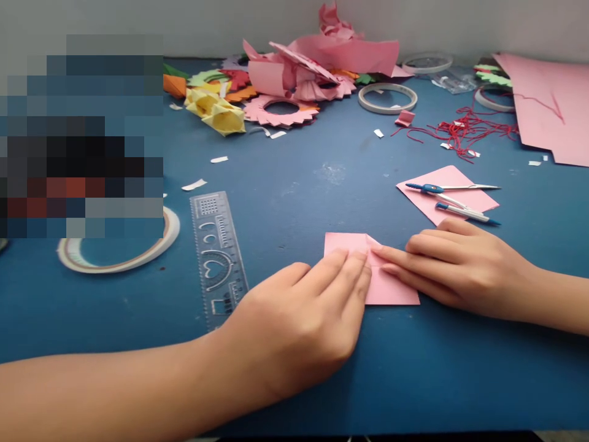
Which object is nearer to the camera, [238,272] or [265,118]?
[238,272]

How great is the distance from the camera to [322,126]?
0.845ft

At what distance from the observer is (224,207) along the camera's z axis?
0.22 meters

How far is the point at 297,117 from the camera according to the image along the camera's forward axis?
0.847ft

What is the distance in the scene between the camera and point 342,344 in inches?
3.56

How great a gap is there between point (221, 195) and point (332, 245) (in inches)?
5.39

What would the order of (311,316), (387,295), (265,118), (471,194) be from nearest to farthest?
(311,316)
(387,295)
(471,194)
(265,118)

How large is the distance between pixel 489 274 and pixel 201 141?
1.102ft

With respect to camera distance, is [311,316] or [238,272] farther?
[238,272]

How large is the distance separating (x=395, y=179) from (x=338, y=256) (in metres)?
0.14

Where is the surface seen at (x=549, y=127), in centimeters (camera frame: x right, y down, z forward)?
(34.3, -17.3, 18.2)

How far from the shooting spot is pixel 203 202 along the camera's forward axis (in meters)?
0.23

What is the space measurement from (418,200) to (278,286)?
0.562 ft

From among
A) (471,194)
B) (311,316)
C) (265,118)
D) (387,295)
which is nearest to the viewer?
(311,316)

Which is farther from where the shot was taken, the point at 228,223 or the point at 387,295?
the point at 228,223

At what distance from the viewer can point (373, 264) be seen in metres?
0.16

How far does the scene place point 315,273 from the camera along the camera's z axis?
0.405 feet

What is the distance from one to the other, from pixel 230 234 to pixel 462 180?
0.26 m

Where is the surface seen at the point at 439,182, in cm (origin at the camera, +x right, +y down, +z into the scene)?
(15.7, -5.6, 17.7)

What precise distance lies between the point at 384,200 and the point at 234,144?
0.670ft

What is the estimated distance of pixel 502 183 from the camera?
0.552ft

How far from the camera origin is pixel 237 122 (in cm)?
26.3

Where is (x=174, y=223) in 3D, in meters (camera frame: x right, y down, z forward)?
(-0.106, 0.003, 0.213)
